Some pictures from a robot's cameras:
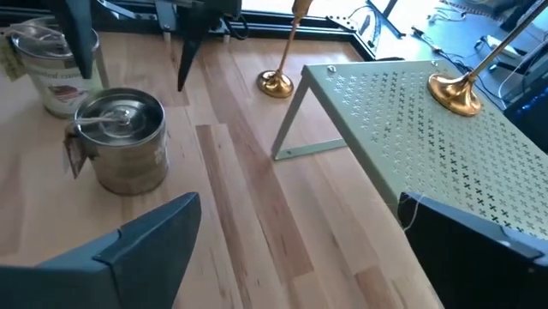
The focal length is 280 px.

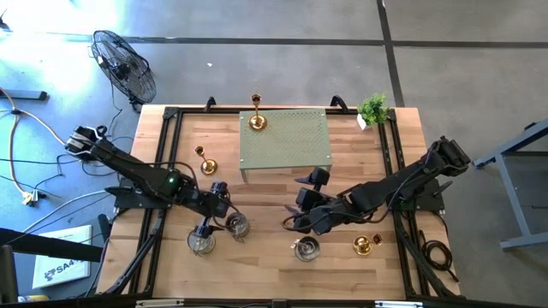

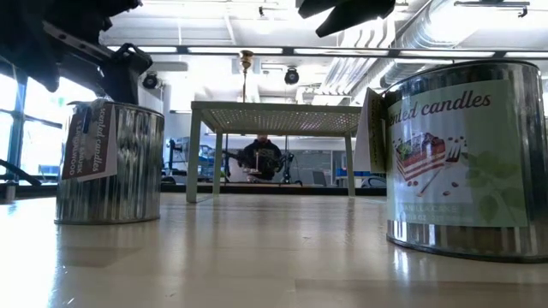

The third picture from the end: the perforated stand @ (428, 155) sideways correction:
0.122 metres right
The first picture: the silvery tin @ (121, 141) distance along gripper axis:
0.143 metres
